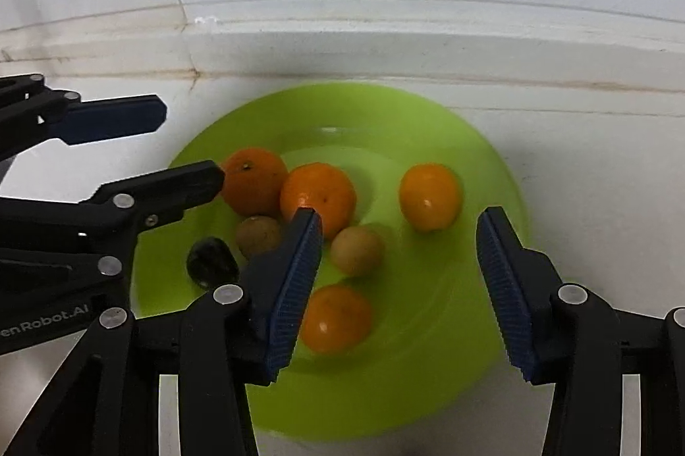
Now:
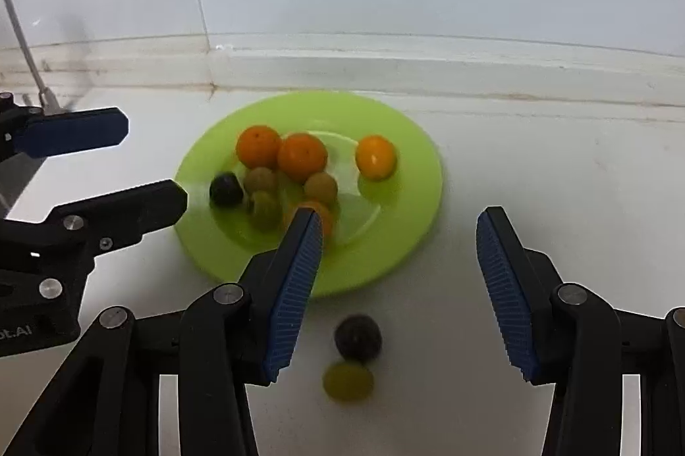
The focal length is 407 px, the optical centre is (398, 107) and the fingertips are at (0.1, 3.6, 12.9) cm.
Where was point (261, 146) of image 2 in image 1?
[255, 183]
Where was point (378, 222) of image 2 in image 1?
[439, 304]
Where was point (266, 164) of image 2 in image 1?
[264, 212]
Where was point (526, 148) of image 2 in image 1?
[620, 161]
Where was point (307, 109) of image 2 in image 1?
[323, 110]
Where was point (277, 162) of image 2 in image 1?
[280, 211]
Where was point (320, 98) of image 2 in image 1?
[341, 91]
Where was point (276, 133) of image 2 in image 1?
[277, 161]
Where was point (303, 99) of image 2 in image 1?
[317, 92]
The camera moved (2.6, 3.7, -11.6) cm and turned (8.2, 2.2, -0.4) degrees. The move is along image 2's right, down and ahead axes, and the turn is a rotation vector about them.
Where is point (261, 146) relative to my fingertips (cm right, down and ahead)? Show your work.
Match in image 1: (255, 183)
Lens distortion: small
Without the rotation = (255, 183) rotated by (-8.2, -2.2, 0.4) degrees = (230, 246)
Disparity in y = 246 - 146 = 100 px
Pixels from centre = 246 - 107 = 139 px
Depth = (focal length * move down - pixels from centre * move ahead) / disparity = (407 * 3.7 - 139 * (-11.6)) / 100 = (1505.9 - (-1612.4)) / 100 = 3118.3 / 100 = 31.2 cm
Right of the camera ~ -11.0 cm
Down from the camera ~ 3.1 cm
From the fingertips = (right, down, depth) - fingertips = (-11.0, 3.1, 31.2) - (0.1, 3.6, 12.9) = (-11.1, -0.5, 18.3) cm
Would the fingertips close on that exact spot? no
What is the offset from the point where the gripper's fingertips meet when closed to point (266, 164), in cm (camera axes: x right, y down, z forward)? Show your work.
Match in image 1: (264, 212)
Lens distortion: small
Without the rotation = (264, 212) rotated by (-8.2, -2.2, 0.4) degrees = (238, 278)
Disparity in y = 278 - 164 = 114 px
Pixels from centre = 278 - 107 = 171 px
Depth = (focal length * move down - pixels from centre * move ahead) / disparity = (407 * 3.7 - 171 * (-11.6)) / 114 = (1505.9 - (-1983.6)) / 114 = 3489.5 / 114 = 30.6 cm
Right of the camera ~ -10.4 cm
Down from the camera ~ 4.5 cm
From the fingertips = (right, down, depth) - fingertips = (-10.4, 4.5, 30.6) - (0.1, 3.6, 12.9) = (-10.5, 0.9, 17.7) cm
Would the fingertips close on that exact spot? no
